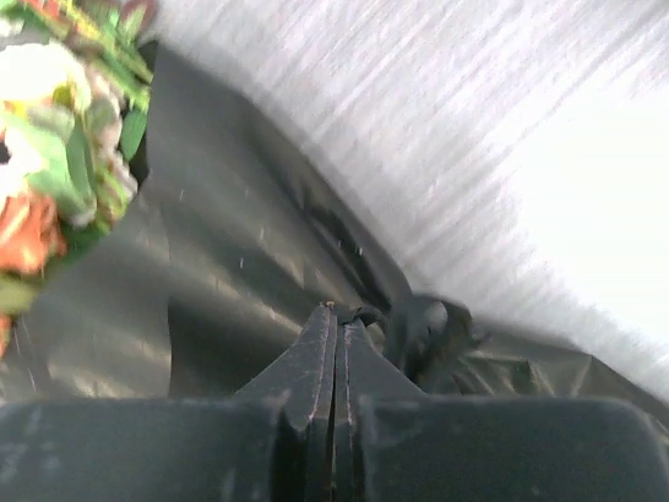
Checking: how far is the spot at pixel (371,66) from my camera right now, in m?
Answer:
0.272 m or so.
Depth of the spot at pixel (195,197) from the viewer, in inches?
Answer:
About 10.6 in.
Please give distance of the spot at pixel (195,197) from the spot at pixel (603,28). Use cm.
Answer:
approx 22.9 cm
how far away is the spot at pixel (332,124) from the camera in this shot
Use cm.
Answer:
The depth is 28.2 cm.
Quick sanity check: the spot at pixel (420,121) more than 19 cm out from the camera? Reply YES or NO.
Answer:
YES
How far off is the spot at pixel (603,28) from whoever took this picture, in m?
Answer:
About 0.239 m.
